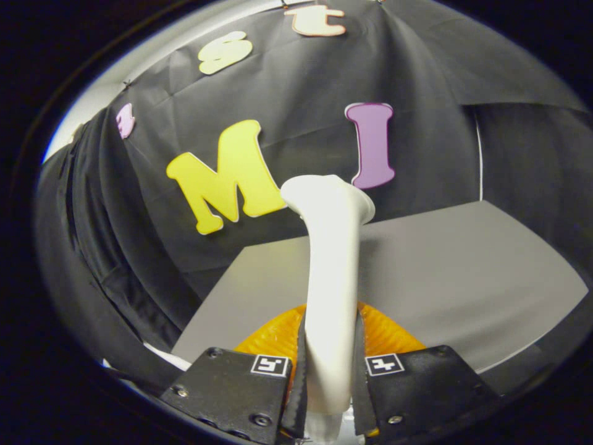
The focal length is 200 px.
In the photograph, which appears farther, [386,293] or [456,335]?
[386,293]

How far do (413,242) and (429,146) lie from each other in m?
0.414

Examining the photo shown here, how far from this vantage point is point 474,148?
1.215 feet

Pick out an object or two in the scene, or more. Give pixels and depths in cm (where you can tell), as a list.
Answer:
- garment steamer [333, 278]
- booth wall [302, 92]: 42.3 cm
- grey bench [457, 271]: 15.2 cm

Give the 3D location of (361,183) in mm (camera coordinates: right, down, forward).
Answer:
(177, -125, 526)

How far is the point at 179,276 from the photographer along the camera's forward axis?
2.492ft

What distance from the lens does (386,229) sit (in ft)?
0.964

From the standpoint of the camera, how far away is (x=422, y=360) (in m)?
0.048

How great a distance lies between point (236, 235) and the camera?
64.6 centimetres

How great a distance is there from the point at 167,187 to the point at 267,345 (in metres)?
0.749

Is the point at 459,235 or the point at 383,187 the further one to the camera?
the point at 383,187

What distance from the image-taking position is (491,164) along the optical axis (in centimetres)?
32.9

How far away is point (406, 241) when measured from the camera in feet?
0.798

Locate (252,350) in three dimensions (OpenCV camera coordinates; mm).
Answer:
(-26, 72, 77)

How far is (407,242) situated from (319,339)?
209mm

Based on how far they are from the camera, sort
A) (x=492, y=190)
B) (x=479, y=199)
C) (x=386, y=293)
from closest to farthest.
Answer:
(x=386, y=293) → (x=492, y=190) → (x=479, y=199)

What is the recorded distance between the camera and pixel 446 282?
0.147 meters

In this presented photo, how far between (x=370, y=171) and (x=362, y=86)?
0.290 metres
